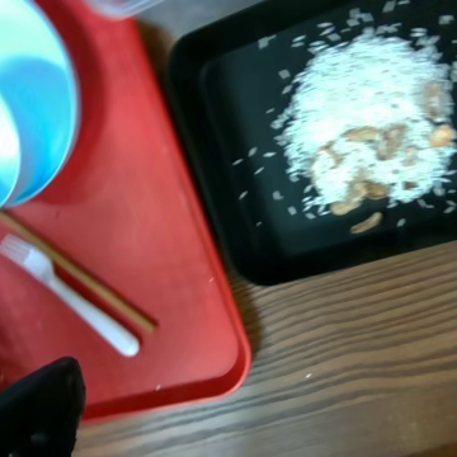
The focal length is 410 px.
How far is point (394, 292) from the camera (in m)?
0.330
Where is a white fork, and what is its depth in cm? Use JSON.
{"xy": [26, 255], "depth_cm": 38.0}
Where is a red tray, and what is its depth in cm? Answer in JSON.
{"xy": [116, 213], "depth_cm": 35.8}
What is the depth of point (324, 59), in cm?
29.9
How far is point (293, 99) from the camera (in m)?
0.309
